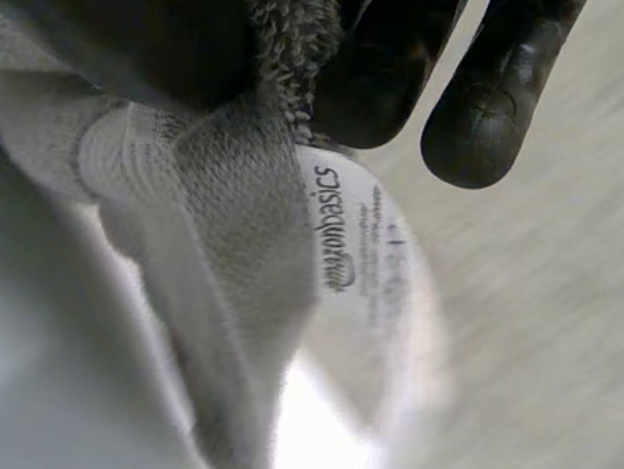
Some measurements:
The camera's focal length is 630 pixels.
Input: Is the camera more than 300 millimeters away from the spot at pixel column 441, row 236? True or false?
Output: true
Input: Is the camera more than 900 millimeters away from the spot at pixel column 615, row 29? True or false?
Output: false
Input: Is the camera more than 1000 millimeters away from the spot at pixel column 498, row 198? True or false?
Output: false
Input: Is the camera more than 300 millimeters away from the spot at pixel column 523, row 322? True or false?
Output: true
